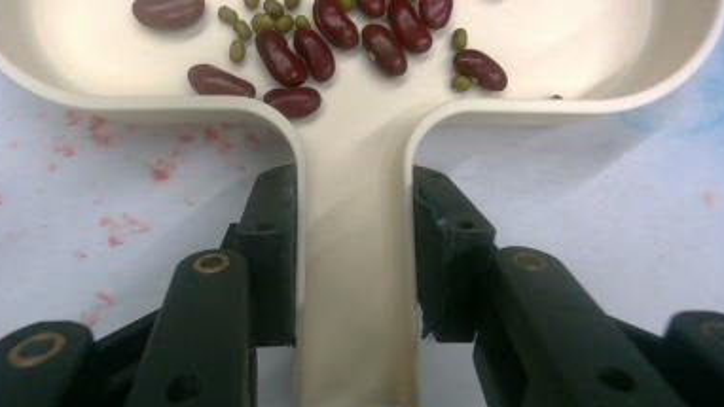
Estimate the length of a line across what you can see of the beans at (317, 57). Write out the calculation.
Physical size ≈ 1.3 cm
Opposite edges: (299, 28), (330, 76)
Size in pixels = sqrt((330 - 299)^2 + (76 - 28)^2) = 57 px
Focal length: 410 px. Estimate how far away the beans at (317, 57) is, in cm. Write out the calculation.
Depth = focal length * physical size / size in pixels = 410 * 1.3 / 57 = 9.4 cm
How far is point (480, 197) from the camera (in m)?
0.112
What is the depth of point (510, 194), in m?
0.112
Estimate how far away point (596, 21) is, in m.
0.104
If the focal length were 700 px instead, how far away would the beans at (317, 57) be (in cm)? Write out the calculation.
Depth = focal length * physical size / size in pixels = 700 * 1.3 / 57 = 16.0 cm
